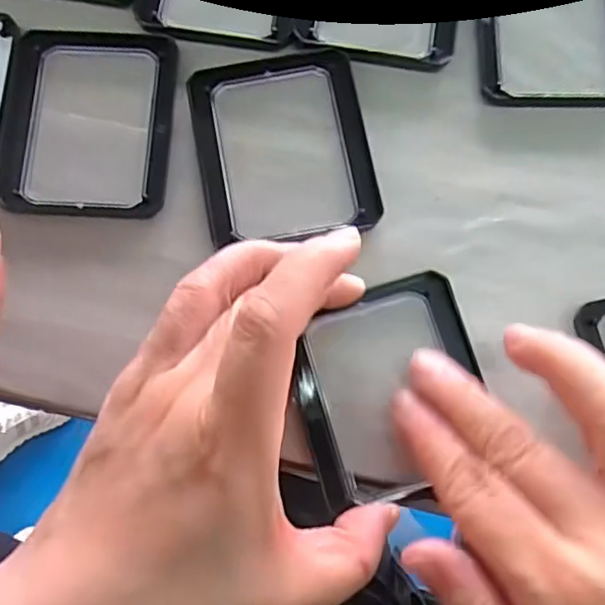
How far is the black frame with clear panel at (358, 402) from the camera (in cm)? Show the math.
Opposite edges: (367, 290), (428, 490)
True size ≈ 8.0 cm
Apparent size = √((428 − 367)² + (490 − 290)²) = 209 px
Focal length ≈ 610 px
Depth = focal length × true size / apparent size = 610 × 8.0 / 209 = 23.3 cm
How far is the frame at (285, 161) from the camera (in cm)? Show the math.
Opposite edges: (269, 58), (299, 241)
True size ≈ 7.6 cm
Apparent size = √((299 − 269)² + (241 − 58)²) = 185 px
Depth = focal length × true size / apparent size = 610 × 7.6 / 185 = 25.1 cm
